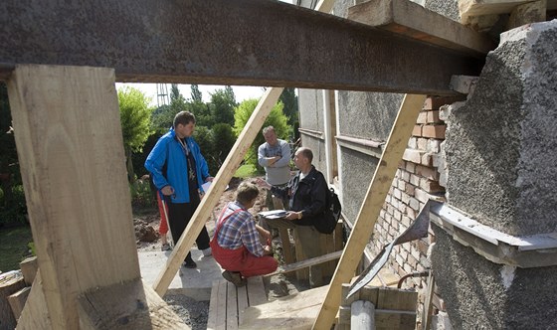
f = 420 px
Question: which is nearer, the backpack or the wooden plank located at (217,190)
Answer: The wooden plank

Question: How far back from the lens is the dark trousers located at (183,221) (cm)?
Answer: 489 cm

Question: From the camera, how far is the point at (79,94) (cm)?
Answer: 135 cm

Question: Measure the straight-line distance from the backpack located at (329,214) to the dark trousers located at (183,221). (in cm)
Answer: 169 cm

